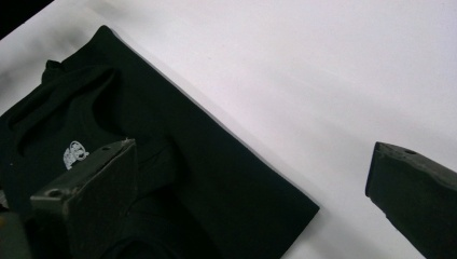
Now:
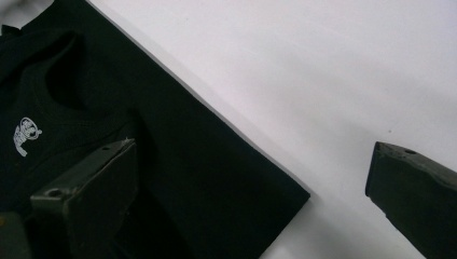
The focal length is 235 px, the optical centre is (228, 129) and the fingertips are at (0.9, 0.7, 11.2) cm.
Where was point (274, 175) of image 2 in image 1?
[289, 191]
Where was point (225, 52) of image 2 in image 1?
[245, 87]
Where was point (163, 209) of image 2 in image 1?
[197, 220]
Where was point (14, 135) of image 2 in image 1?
[64, 156]
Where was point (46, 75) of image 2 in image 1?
[93, 105]
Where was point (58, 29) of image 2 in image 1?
[100, 66]
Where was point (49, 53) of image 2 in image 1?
[93, 86]
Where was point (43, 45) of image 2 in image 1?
[89, 80]
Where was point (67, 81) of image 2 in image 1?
[107, 110]
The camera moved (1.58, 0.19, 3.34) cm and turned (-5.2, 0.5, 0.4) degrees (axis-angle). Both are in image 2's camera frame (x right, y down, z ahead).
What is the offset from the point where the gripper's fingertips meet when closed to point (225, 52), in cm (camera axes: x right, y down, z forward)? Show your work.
Same point in image 1: (245, 87)
Lens distortion: small
Without the rotation = (245, 87) rotated by (5.2, -0.5, -0.4) degrees = (243, 64)
Shift in x = 243 - 225 = 18 px
Pixels from centre = 243 - 228 = 15 px
Depth = (focal length * move right - pixels from centre * move ahead) / shift = (235 * 1.58 - 15 * 3.34) / 18 = (371.3 - 50.1) / 18 = 321.2 / 18 = 17.8 cm
Right of the camera = (x - centre x) * depth / focal length = (225 - 228) * 17.8 / 235 = -0.2 cm
Down from the camera = (y - centre y) * depth / focal length = (52 - 129) * 17.8 / 235 = -5.8 cm
From the fingertips = (right, down, depth) - fingertips = (-0.2, -5.8, 17.8) - (0.9, 0.7, 11.2) = (-1.1, -6.5, 6.6) cm
Between the fingers? no
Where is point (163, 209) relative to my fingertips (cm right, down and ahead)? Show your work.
Same point in image 1: (197, 220)
Lens distortion: small
Without the rotation = (197, 220) rotated by (5.2, -0.5, -0.4) degrees = (196, 197)
Shift in x = 196 - 163 = 33 px
Pixels from centre = 196 - 228 = -32 px
Depth = (focal length * move right - pixels from centre * move ahead) / shift = (235 * 1.58 - (-32) * 3.34) / 33 = (371.3 - (-106.88)) / 33 = 478.18 / 33 = 14.5 cm
Right of the camera = (x - centre x) * depth / focal length = (163 - 228) * 14.5 / 235 = -4.0 cm
Down from the camera = (y - centre y) * depth / focal length = (209 - 129) * 14.5 / 235 = 4.9 cm
From the fingertips = (right, down, depth) - fingertips = (-4.0, 4.9, 14.5) - (0.9, 0.7, 11.2) = (-4.9, 4.2, 3.3) cm
Between the fingers? no
